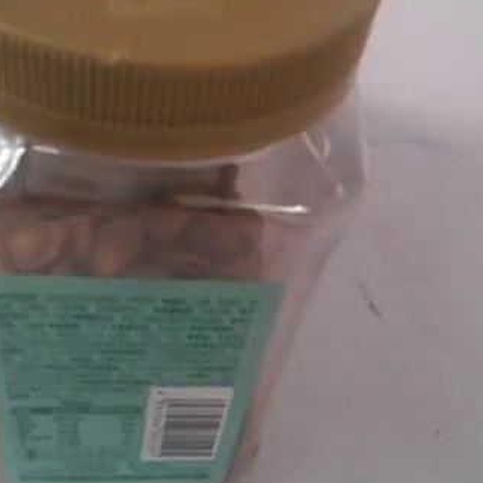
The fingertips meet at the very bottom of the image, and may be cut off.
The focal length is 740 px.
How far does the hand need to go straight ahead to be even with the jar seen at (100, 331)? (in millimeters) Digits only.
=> 39
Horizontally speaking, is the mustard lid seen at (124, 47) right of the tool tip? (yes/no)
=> No.
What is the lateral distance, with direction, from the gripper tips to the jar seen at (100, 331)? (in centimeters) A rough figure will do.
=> left by 2
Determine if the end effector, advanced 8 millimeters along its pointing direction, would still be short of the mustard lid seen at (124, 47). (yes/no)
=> Yes.
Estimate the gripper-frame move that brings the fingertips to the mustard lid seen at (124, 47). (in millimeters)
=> left by 12, up by 64, forward by 18
